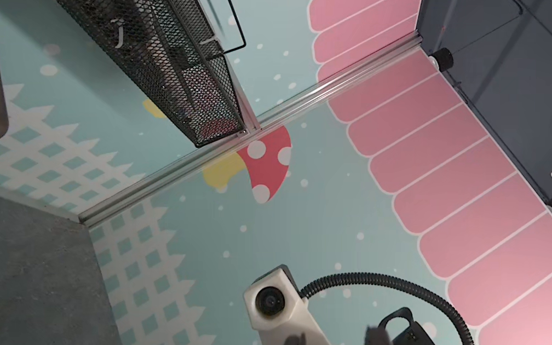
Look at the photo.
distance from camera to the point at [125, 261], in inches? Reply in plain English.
Relative to the camera, the point at [125, 261] sits at a depth of 36.0 in.
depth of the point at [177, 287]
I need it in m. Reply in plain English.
Looking through the camera, the point at [177, 287] is about 0.874 m away.
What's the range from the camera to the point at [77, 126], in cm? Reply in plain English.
The point at [77, 126] has a depth from the camera of 70.7 cm.
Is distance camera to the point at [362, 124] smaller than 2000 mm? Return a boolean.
true
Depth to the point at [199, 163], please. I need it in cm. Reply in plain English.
The depth of the point at [199, 163] is 95.1 cm.
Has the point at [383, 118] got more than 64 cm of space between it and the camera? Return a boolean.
true
